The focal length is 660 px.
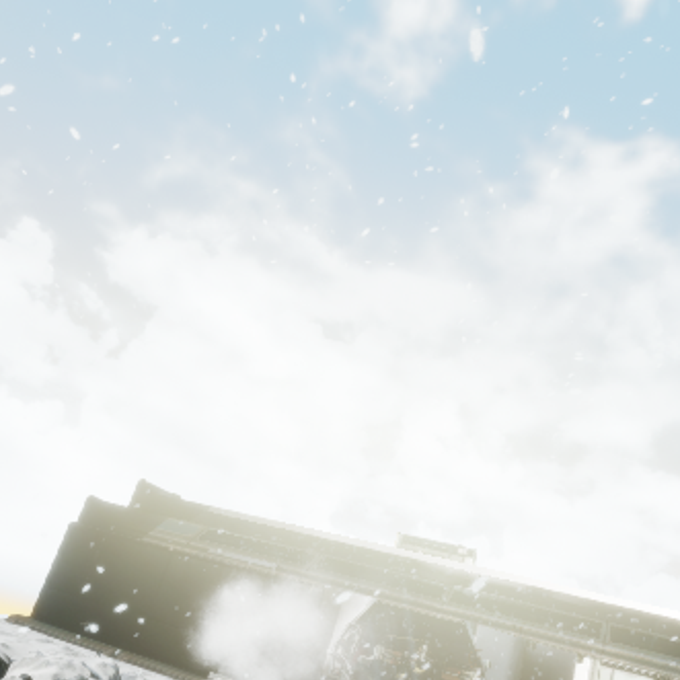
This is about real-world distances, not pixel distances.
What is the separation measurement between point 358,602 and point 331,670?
1642 mm

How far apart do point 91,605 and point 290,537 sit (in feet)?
18.4

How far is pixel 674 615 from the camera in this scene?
49.0 feet

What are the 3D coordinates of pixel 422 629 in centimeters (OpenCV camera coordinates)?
(280, 996, 2069)

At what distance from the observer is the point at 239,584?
51.8ft

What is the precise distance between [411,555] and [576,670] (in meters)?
6.08

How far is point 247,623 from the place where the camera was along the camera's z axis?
15.2 meters

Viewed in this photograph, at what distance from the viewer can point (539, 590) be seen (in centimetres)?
1605

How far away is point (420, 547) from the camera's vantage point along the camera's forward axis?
20504 mm

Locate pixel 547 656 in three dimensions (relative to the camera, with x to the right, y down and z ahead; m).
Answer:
(4.43, 6.84, 12.84)

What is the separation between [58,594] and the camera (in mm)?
17340

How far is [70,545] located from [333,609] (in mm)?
8194

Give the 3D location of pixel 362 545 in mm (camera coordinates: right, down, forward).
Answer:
(701, 6242, 18481)

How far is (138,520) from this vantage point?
18.7 metres

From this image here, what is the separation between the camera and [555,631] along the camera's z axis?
13.5 meters

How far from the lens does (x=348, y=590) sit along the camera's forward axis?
15174 millimetres

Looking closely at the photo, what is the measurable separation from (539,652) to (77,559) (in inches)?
490
